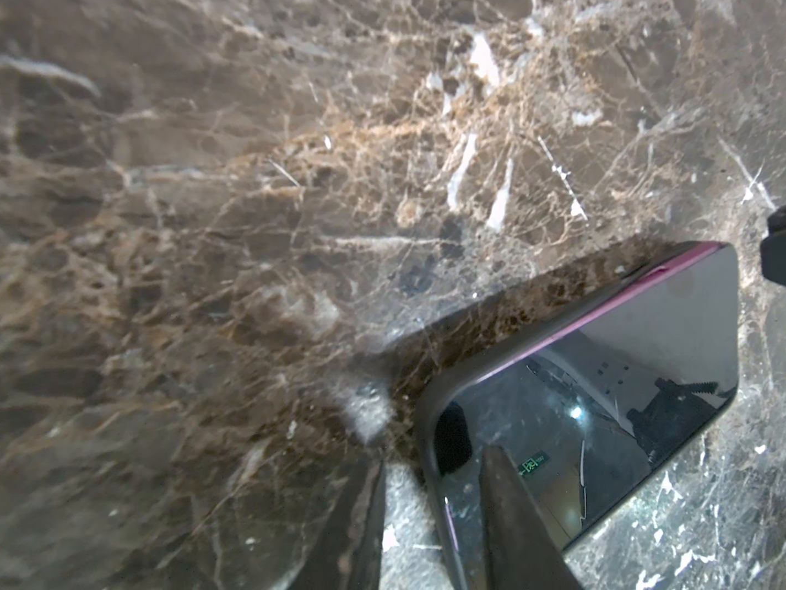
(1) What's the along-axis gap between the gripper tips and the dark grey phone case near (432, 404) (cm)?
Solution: 1.1 cm
